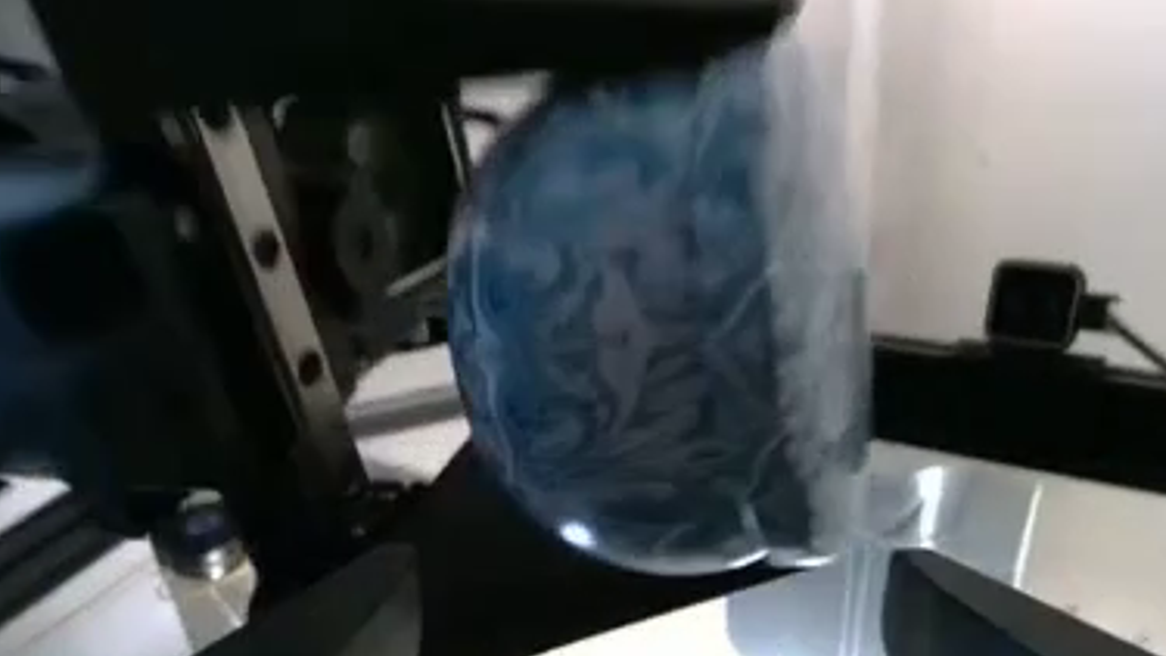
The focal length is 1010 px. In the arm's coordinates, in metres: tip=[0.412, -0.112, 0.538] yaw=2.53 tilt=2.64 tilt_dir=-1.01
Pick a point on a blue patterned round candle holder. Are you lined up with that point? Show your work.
Blue patterned round candle holder: at (638, 328)
Spot straight below the gripper: (649, 589)
Error right in the image ≈ -0.005 m
Error up in the image ≈ -0.028 m (measured in the arm's xy plane; from this camera angle, the point appears above the landing spot)
Image right, in the arm's axes = (cos(yaw), sin(yaw)) = (cos(2.53), sin(2.53)) = (-0.819, 0.574)
Image up, in the arm's axes = (-sin(yaw), cos(yaw)) = (-0.574, -0.819)
Move = error right × image right + error up × image up = -0.005 × (-0.819, 0.574) + (-0.028) × (-0.574, -0.819) = (0.020, 0.020) m
Target = tip + move = (0.412, -0.112) + (0.020, 0.020) = (0.432, -0.092) m
Distance to move = √(0.020² + 0.020²) = 0.028 m
Lined up (within 0.02 m)? 0.028 ≥ 0.02, so no
